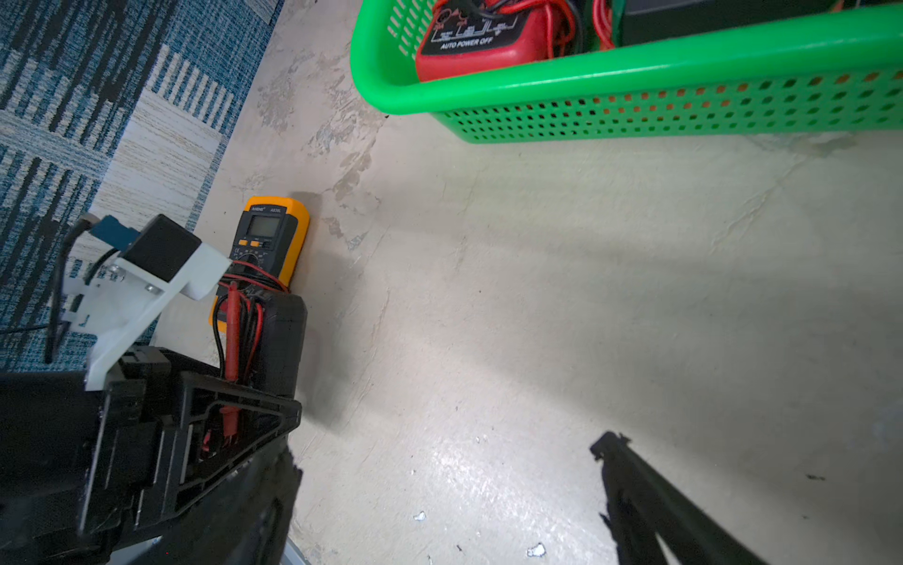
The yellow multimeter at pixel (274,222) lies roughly 32 centimetres from the fingertips.
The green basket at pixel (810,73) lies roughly 16 centimetres from the fingertips.
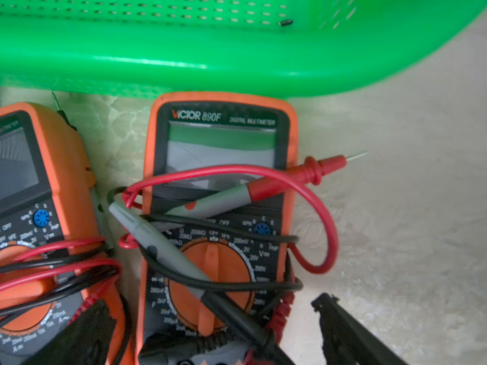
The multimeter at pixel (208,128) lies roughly 8 centimetres from the fingertips.
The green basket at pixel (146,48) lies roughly 11 centimetres from the fingertips.
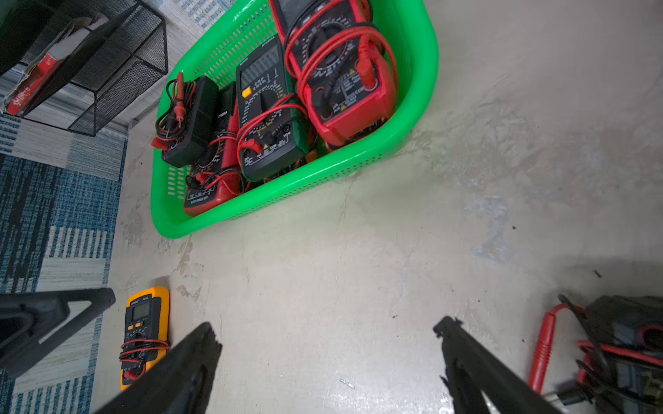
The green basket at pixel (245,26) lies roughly 38 centimetres from the fingertips.
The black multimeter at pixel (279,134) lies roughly 20 centimetres from the fingertips.
